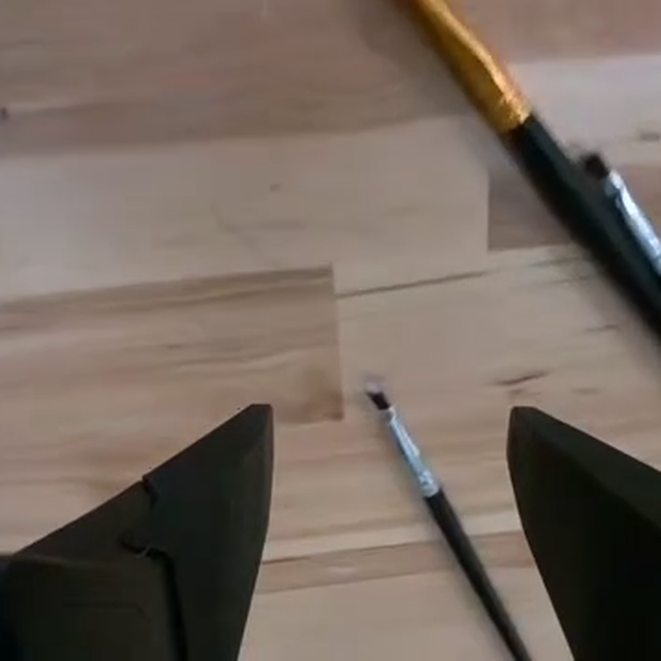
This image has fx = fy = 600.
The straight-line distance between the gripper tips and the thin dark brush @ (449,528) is 10.4 cm.
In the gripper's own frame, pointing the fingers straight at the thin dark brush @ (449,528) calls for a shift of 2.8 cm to the right and 7.3 cm down.
